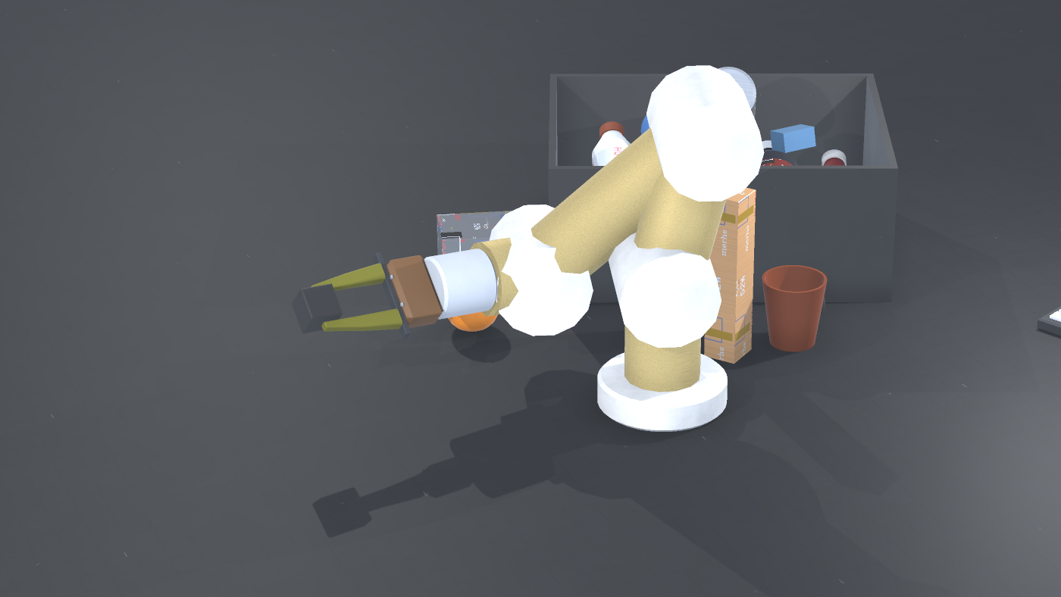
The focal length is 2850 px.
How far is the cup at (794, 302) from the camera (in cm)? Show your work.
Actual size ≈ 10.0 cm
Opposite edges: (794, 265), (794, 351)
Size in the image = 351 - 265 = 86 px
Distance from the camera = focal length · actual size / size in the image = 2850 · 10.0 / 86 = 331.4 cm
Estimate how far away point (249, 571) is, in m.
2.80
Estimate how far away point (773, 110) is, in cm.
354.8
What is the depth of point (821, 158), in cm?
357.6
